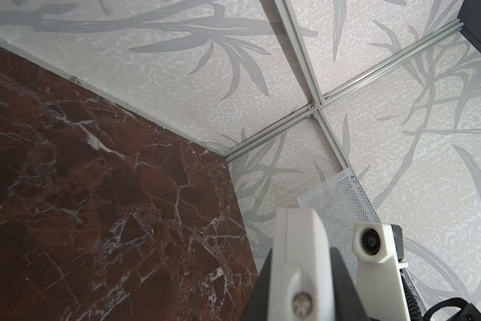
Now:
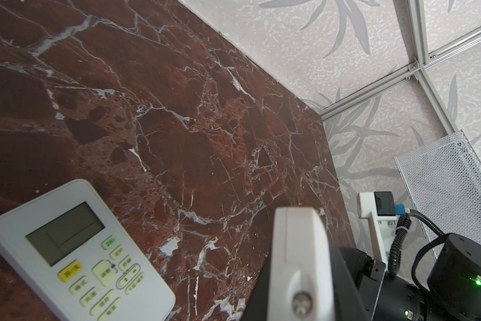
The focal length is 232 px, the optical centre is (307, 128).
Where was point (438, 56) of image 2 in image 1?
[332, 97]
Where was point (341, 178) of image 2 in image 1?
[250, 222]
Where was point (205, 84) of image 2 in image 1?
[32, 152]
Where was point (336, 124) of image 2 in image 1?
[244, 164]
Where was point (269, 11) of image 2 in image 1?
[145, 56]
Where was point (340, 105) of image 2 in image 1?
[247, 144]
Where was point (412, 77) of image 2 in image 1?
[312, 116]
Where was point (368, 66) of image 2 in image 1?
[269, 107]
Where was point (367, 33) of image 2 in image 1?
[263, 77]
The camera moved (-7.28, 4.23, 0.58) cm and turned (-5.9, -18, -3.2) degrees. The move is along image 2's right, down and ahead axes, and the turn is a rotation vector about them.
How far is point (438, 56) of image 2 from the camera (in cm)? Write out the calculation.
Match in image 1: (332, 97)
Lens distortion: small, but non-square pixels can throw off triangulation
Depth by eye ≈ 74.3 cm
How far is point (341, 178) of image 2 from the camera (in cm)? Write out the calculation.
Match in image 1: (250, 222)
Lens distortion: small, but non-square pixels can throw off triangulation
Depth by eye ≈ 81.2 cm
